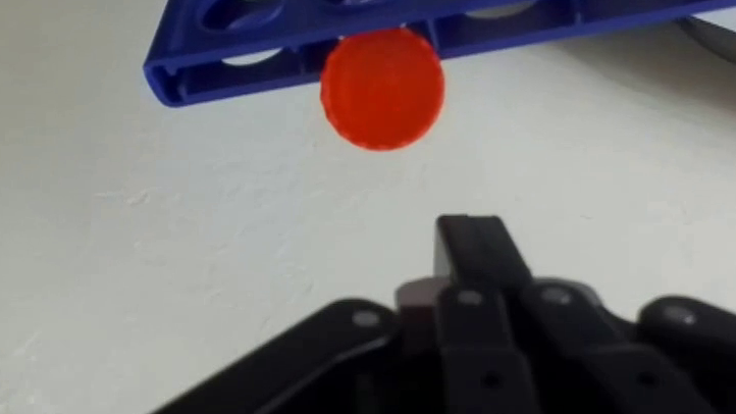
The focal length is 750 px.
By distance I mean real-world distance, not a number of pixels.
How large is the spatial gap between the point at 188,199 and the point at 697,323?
24.2cm

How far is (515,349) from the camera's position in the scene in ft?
0.354

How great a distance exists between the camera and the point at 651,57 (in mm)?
559

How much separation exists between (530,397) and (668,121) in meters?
0.472

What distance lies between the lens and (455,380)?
99 millimetres

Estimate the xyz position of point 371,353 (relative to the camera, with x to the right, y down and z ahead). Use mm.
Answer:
(0, 22, 115)

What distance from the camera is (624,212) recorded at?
0.444m

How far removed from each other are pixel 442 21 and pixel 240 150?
0.592 ft

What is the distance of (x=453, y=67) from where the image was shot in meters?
0.456

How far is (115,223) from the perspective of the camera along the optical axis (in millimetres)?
302

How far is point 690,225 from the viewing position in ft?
1.511

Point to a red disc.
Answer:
[381, 89]

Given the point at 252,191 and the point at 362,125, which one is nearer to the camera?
the point at 362,125

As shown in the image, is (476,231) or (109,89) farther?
(109,89)

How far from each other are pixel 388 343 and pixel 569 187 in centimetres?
34.2

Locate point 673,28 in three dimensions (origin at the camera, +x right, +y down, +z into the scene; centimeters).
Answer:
(24.0, -14.1, 59.3)

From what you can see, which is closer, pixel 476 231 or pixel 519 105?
pixel 476 231

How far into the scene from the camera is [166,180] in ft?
1.065
